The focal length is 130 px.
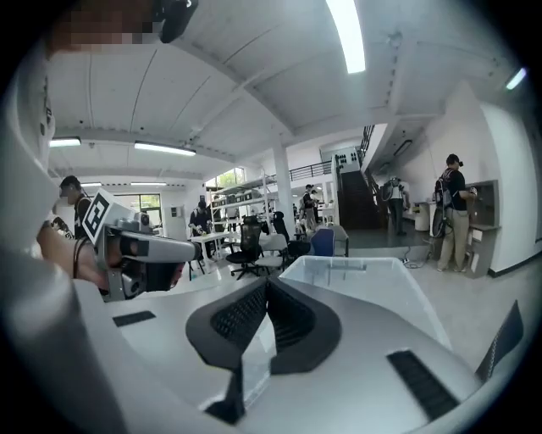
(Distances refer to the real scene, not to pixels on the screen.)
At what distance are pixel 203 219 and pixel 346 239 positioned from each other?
321.1cm

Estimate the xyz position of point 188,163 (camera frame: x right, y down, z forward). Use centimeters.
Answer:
(-247.8, -149.3, 324.4)

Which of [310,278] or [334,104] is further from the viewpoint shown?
[334,104]

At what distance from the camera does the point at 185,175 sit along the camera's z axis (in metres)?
3.884

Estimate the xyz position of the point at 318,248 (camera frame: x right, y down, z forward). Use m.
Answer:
(0.690, 0.530, 1.819)

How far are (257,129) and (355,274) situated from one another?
282.2 centimetres

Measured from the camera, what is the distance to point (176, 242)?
13.7cm

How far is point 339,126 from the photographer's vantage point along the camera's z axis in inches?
80.08

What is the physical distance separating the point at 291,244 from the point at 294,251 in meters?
0.136

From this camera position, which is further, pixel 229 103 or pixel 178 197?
pixel 178 197

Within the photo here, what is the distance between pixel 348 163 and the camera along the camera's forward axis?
7.800 meters

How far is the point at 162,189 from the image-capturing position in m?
4.328

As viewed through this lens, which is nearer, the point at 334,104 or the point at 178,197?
the point at 334,104

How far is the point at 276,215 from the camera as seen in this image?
2.499m

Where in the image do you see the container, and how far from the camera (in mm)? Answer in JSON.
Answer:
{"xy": [356, 272], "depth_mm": 463}

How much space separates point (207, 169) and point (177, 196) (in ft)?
7.249

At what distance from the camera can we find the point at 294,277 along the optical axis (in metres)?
0.497

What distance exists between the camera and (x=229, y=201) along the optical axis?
314.7 cm
